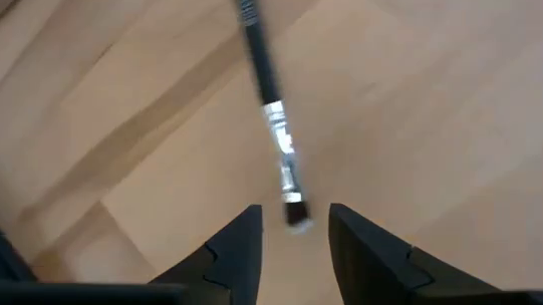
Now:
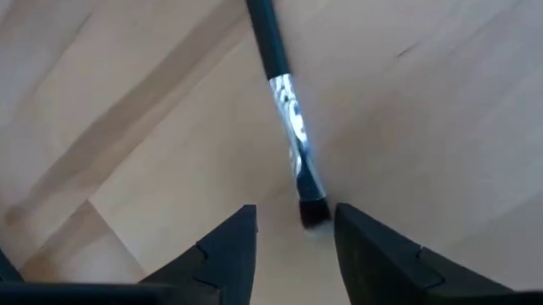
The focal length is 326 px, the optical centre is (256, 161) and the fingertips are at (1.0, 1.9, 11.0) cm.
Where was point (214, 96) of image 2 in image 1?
[214, 118]
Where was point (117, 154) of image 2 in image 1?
[129, 162]
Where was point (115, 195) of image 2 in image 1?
[126, 197]
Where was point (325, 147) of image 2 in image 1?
[306, 160]
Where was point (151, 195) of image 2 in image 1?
[157, 197]
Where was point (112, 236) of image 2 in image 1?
[121, 233]
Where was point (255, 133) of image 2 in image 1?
[248, 148]
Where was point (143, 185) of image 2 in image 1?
[151, 189]
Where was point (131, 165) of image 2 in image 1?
[141, 171]
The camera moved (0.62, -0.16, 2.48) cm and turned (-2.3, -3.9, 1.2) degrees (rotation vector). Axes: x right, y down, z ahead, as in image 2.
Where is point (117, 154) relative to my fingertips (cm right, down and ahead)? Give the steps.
Match in image 1: (129, 162)
Lens distortion: small
With the camera's turn undone = (129, 162) rotated by (2.3, 3.9, -1.2) degrees = (154, 151)
Shift in x = 154 - 117 = 37 px
Pixels from centre = 154 - 256 = -102 px
Depth = (focal length × move right - pixels from centre × move ahead) / shift = (326 × 0.62 - (-102) × 2.48) / 37 = (202.12 - (-252.96)) / 37 = 455.08 / 37 = 12.3 cm
Right of the camera = (x - centre x) × depth / focal length = (117 - 256) × 12.3 / 326 = -5.2 cm
Down from the camera = (y - centre y) × depth / focal length = (154 - 161) × 12.3 / 326 = -0.3 cm
Offset = (right, down, depth) - fingertips = (-5.2, -0.3, 12.3) - (1.0, 1.9, 11.0) = (-6.2, -2.2, 1.3) cm
Between the fingers? no
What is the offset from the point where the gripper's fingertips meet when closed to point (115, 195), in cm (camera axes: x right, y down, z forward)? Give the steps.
Match in image 1: (126, 197)
Lens distortion: small
With the camera's turn undone = (126, 197) rotated by (2.3, 3.9, -1.2) degrees = (152, 186)
Shift in x = 152 - 115 = 37 px
Pixels from centre = 152 - 256 = -104 px
Depth = (focal length × move right - pixels from centre × move ahead) / shift = (326 × 0.62 - (-104) × 2.48) / 37 = (202.12 - (-257.92)) / 37 = 460.04 / 37 = 12.4 cm
Right of the camera = (x - centre x) × depth / focal length = (115 - 256) × 12.4 / 326 = -5.4 cm
Down from the camera = (y - centre y) × depth / focal length = (195 - 161) × 12.4 / 326 = 1.3 cm
Offset = (right, down, depth) - fingertips = (-5.4, 1.3, 12.4) - (1.0, 1.9, 11.0) = (-6.4, -0.6, 1.4) cm
Between the fingers? no
